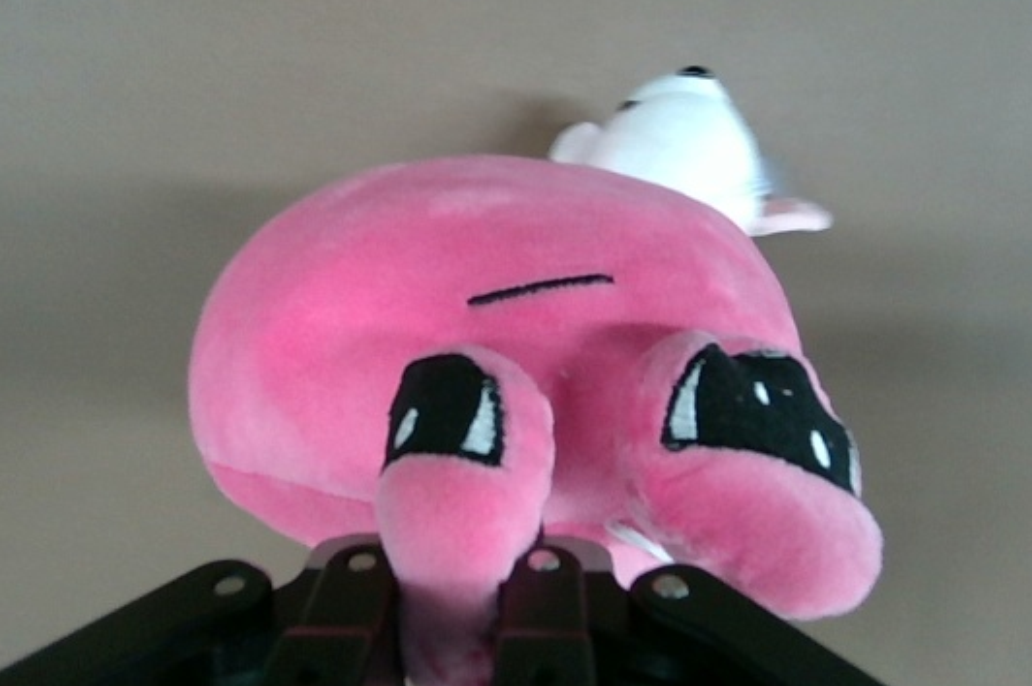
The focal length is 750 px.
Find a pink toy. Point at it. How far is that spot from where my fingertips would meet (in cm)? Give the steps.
Where the fingertips would meet: at (471, 534), depth: about 16.4 cm
Pink toy: at (458, 357), depth: about 15.2 cm
Forward = object depth - fingertip depth = 15.2 - 16.4 = -1.2 cm
Right of the fingertips: about -0.2 cm
Down from the fingertips: about -4.1 cm
Total distance = sqrt(forward^2 + right^2 + down^2) = sqrt((-1.2)^2 + (-0.2)^2 + (-4.1)^2) = 4.3 cm
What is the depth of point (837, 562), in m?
0.14
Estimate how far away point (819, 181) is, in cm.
56.6
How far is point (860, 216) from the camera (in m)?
0.58
